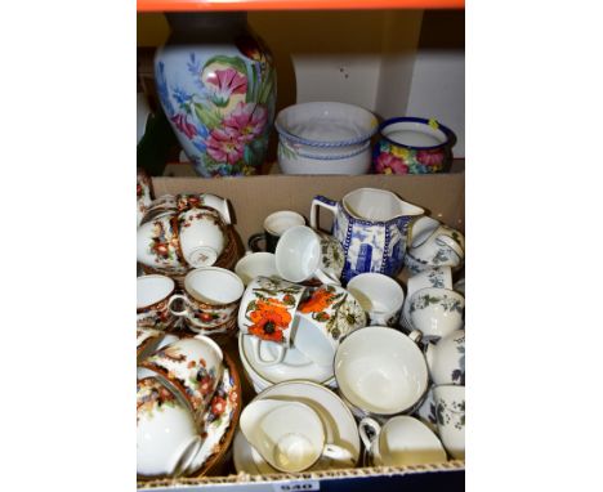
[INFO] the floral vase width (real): 161 millimetres
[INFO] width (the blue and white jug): 144 millimetres
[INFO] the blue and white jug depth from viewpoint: 947 millimetres
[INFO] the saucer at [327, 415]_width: 143 millimetres
